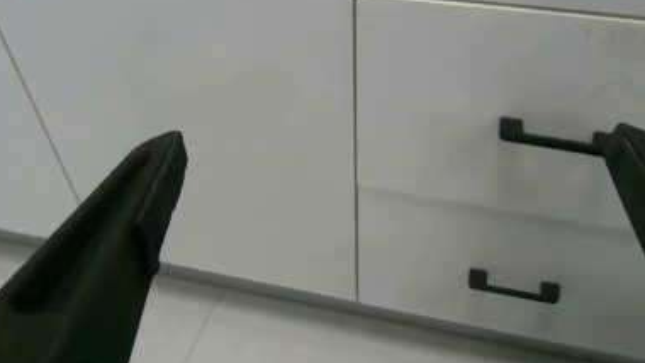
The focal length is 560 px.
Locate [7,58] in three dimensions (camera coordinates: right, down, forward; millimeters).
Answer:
(-338, -133, 618)

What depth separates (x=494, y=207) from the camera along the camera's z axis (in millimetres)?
555

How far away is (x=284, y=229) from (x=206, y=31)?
253 millimetres

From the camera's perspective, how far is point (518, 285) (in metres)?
0.62

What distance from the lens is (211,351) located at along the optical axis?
78.2 centimetres

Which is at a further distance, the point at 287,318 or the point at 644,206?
the point at 287,318

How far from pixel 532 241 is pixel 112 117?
47.5 centimetres

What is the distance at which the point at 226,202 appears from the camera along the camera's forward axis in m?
0.66

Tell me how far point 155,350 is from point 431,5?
60.7 cm

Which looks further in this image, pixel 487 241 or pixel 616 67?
pixel 487 241

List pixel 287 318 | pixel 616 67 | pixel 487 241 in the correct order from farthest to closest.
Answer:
pixel 287 318
pixel 487 241
pixel 616 67

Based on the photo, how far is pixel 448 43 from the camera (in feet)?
1.50

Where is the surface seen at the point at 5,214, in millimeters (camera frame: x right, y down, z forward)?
(-449, 47, 817)

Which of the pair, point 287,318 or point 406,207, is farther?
point 287,318

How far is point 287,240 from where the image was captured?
677 millimetres

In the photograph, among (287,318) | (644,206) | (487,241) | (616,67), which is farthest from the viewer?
(287,318)

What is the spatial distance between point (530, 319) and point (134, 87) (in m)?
0.52

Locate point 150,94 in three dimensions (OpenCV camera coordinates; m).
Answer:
(-0.178, -0.091, 0.589)

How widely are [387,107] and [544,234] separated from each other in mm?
215

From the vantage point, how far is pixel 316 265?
2.273ft

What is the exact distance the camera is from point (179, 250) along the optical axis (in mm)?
754

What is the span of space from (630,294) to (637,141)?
21.73 inches

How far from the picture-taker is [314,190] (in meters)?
0.61
